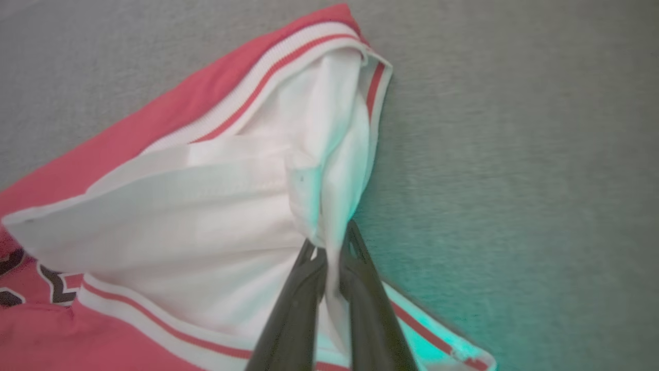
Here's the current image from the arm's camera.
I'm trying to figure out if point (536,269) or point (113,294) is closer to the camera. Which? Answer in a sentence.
It's point (536,269).
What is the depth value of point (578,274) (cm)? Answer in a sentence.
It's 9.4 centimetres away.
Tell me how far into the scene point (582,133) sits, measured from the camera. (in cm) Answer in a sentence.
Point (582,133) sits about 10.4 centimetres away.
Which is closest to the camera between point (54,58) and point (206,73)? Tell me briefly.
Point (206,73), it seems.
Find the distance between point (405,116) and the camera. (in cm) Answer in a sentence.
It's about 11.6 centimetres away.
